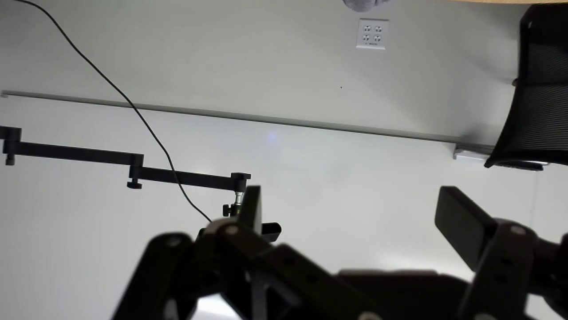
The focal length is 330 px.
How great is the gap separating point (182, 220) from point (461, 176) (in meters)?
1.239

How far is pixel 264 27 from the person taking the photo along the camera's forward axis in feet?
4.603

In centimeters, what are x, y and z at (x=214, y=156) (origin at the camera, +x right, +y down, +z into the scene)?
(-32.9, -2.2, 148.1)

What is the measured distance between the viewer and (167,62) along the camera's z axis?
1470 millimetres

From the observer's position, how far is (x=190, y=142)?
4.890 ft

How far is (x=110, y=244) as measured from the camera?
156.2cm

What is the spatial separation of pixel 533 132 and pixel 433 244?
574 mm

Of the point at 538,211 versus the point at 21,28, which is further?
the point at 21,28

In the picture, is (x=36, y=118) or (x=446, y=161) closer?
(x=446, y=161)

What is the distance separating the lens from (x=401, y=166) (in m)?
1.384

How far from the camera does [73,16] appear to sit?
1.503 meters

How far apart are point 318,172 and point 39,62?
141.5 centimetres

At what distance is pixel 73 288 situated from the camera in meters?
1.598

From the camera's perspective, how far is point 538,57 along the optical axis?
1222 millimetres

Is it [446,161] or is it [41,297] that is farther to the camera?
[41,297]

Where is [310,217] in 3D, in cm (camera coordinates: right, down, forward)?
(10.7, 24.8, 144.2)

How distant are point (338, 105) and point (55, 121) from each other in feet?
4.365

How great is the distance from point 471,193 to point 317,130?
2.277ft

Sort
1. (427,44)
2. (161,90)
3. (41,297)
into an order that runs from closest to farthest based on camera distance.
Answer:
(427,44)
(161,90)
(41,297)

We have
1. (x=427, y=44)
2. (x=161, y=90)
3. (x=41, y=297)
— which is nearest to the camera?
(x=427, y=44)

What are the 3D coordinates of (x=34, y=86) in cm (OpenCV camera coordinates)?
(-121.2, -35.6, 156.9)

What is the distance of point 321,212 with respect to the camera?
143.5 centimetres

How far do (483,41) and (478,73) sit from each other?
0.415 ft
